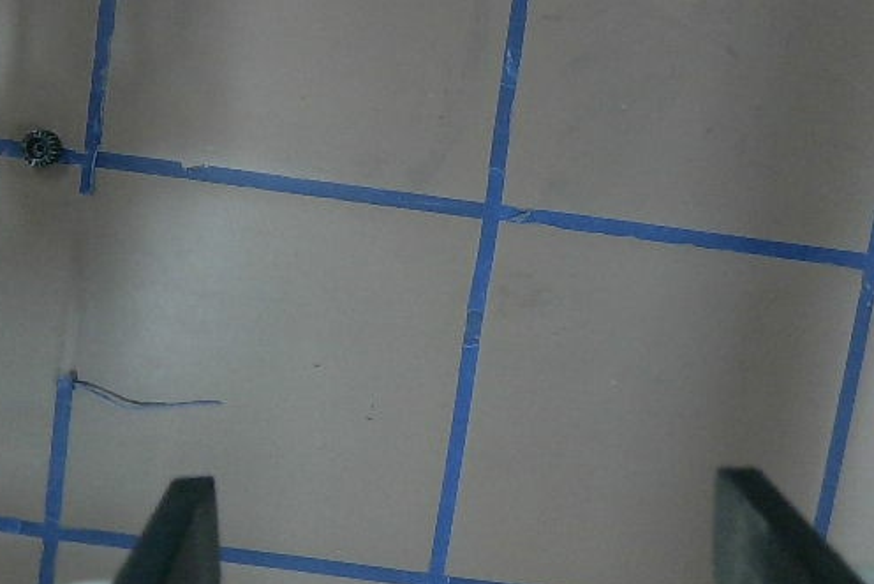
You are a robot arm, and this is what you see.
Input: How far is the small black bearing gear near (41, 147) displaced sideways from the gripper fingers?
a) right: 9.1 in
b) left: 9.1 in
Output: b) left: 9.1 in
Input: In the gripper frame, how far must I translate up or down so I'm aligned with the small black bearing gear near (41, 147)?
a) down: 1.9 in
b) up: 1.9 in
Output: b) up: 1.9 in
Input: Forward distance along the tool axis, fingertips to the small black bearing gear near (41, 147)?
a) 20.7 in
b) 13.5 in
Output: b) 13.5 in
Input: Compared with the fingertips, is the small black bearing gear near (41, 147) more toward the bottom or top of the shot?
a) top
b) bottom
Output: a) top
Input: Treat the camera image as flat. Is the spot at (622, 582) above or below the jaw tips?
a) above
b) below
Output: b) below
